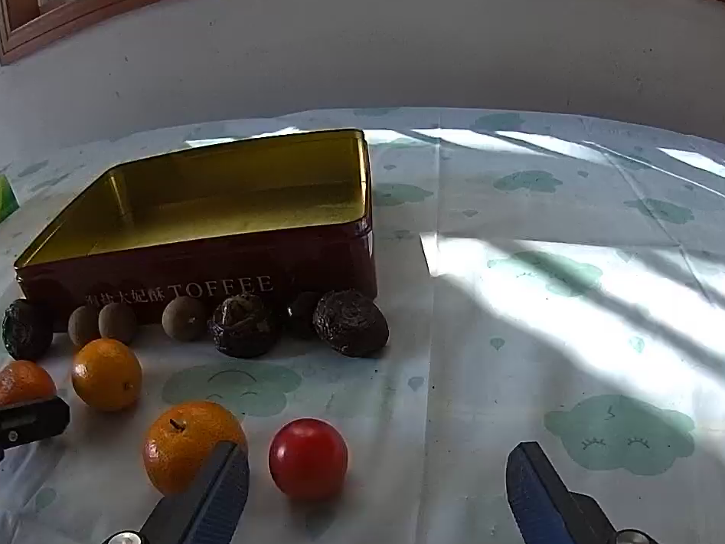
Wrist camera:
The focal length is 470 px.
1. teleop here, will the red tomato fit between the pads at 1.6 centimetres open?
nope
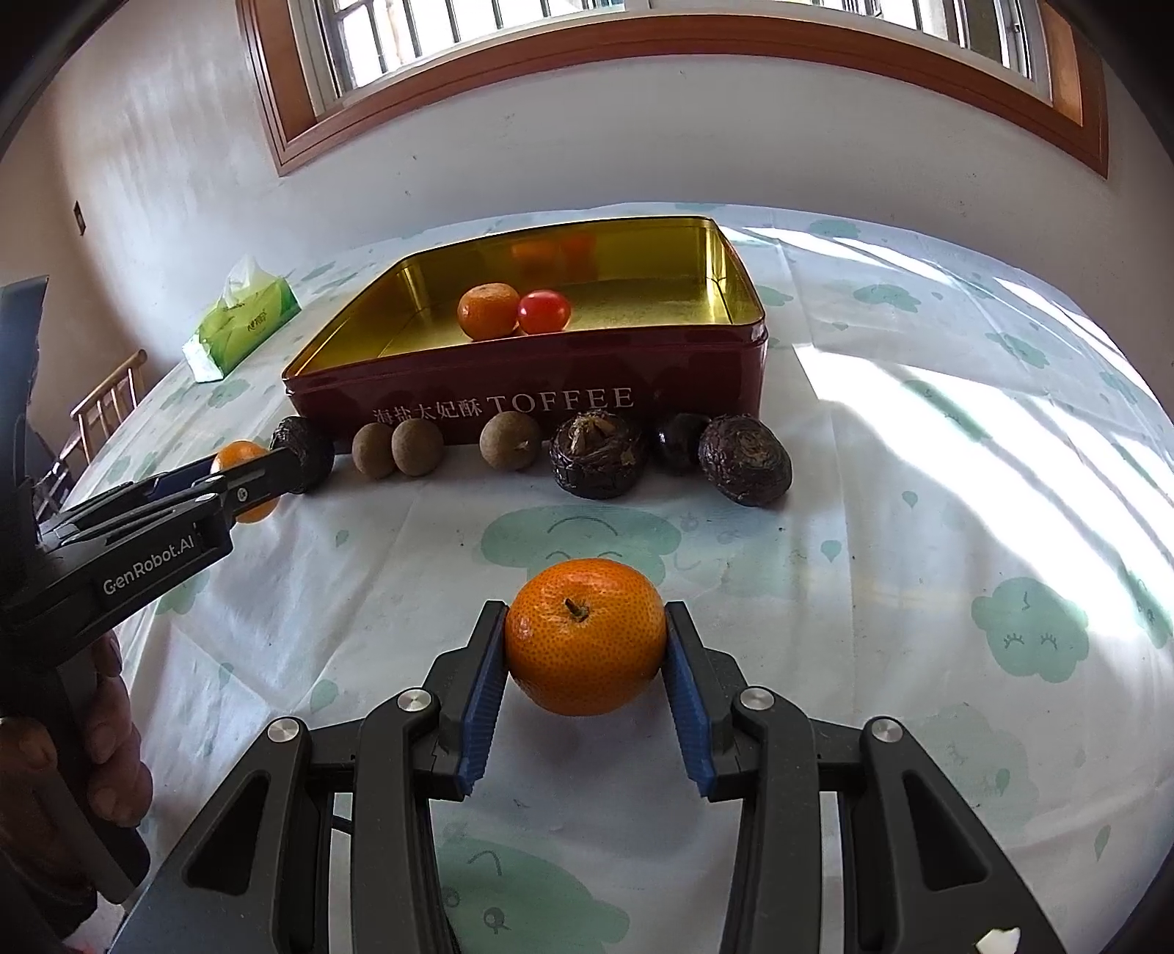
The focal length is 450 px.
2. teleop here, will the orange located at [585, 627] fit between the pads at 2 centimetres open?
nope
